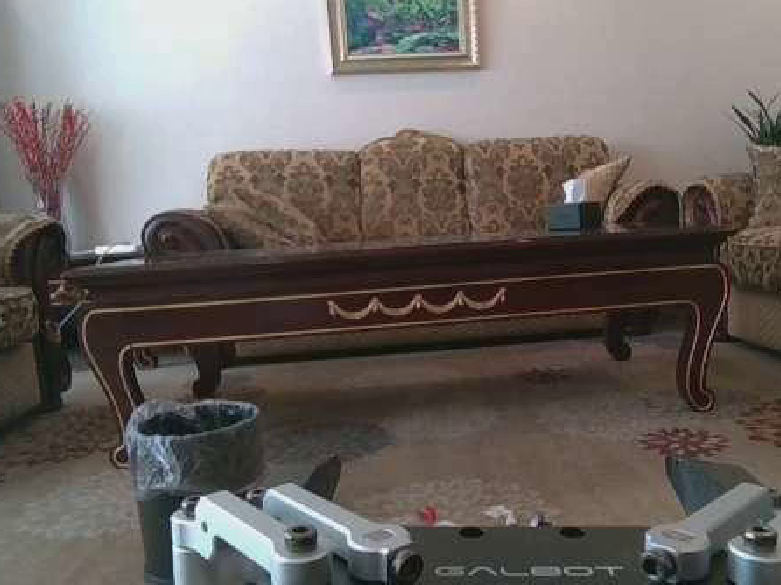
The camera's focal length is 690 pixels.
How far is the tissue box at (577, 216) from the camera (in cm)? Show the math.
True size ≈ 16.6 cm
Endpoints: (547, 216), (601, 216)
Size in the image = 601 − 547 = 54 px
Depth = focal length × true size / size in the image = 690 × 16.6 / 54 = 212.1 cm
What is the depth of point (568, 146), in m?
3.523
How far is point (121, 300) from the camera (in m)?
1.667
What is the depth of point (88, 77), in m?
3.491
